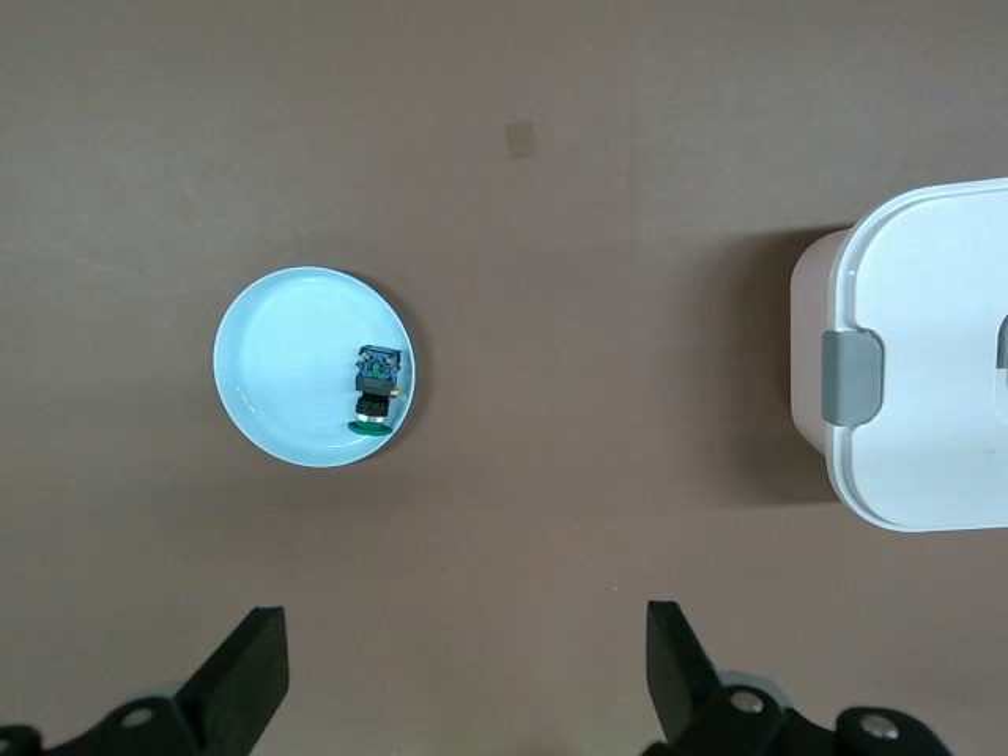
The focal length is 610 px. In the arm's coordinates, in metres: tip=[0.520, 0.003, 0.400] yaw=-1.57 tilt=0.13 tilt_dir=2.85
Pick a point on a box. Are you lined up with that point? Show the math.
Box: pixel (930, 380)
Going straight down, the gripper lands at: (513, 358)
Error right in the picture ≈ 0.281 m
Error up in the picture ≈ 0.007 m (as if seen from straight overhead; perspective puts the point's pixel below the landing spot)
Picture right, in the arm's axes = (cos(yaw), sin(yaw)) = (cos(-1.57), sin(-1.57)) = (0.001, -1.000)
Picture up, in the arm's axes = (-sin(yaw), cos(yaw)) = (1.000, 0.001)
Move = error right * picture right + error up * picture up = 0.281 * (0.001, -1.000) + 0.007 * (1.000, 0.001) = (0.007, -0.281) m
New position = tip + move = (0.520, 0.003) + (0.007, -0.281) = (0.527, -0.278) m
Length of the move = sqrt(0.007^2 + (-0.281)^2) = 0.281 m
Lined up (within 0.02 m)? 0.281 >= 0.02, so no
